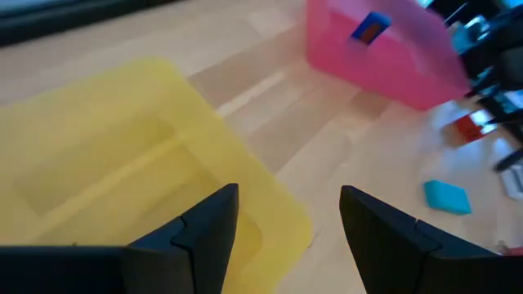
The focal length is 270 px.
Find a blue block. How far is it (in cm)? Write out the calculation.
Pixel: (447, 199)
Endpoints: (424, 191), (469, 203)
Apparent span = sqrt((469 - 424)^2 + (203 - 191)^2) = 47 px
Real span: about 6.6 cm
Depth = focal length * real span / apparent span = 270 * 6.6 / 47 = 37.9 cm
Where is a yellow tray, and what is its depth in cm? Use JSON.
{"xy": [120, 149], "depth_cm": 22.8}
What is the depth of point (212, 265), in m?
0.073
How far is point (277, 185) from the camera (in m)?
0.201
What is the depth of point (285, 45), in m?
0.378
